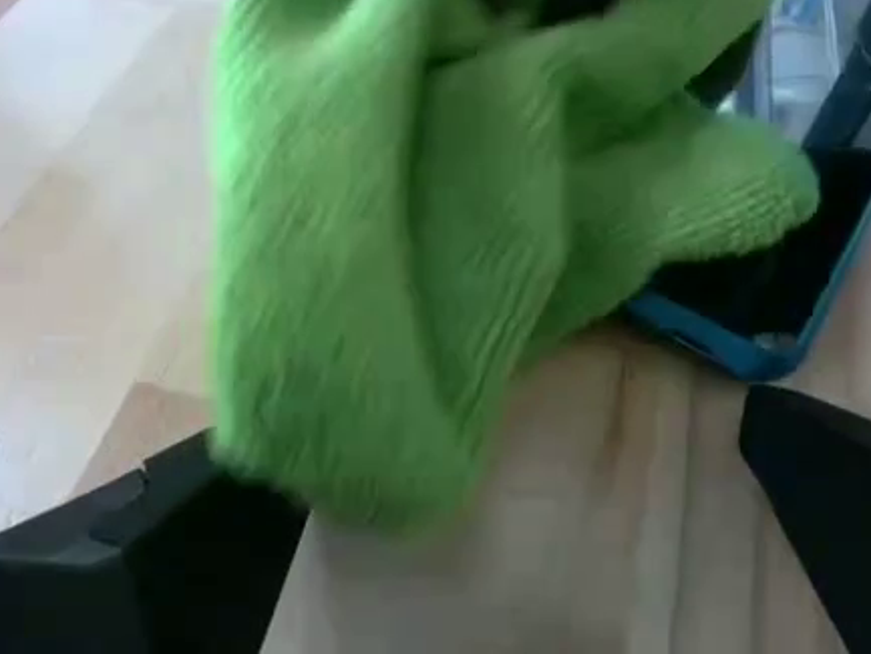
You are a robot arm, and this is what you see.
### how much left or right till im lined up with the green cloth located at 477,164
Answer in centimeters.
left by 1.0

